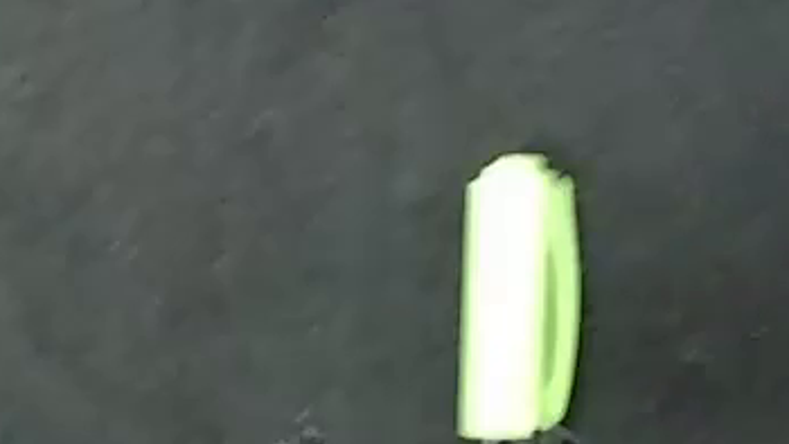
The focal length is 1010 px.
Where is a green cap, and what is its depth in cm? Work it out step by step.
Pixel: (517, 294)
Edge pixels: (460, 296), (579, 301)
Apparent span = sqrt((579 - 460)^2 + (301 - 296)^2) = 119 px
Actual span ≈ 1.9 cm
Distance = focal length * actual span / apparent span = 1010 * 1.9 / 119 = 16.1 cm
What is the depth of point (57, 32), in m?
0.165
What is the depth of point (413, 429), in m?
0.160
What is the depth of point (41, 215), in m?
0.165
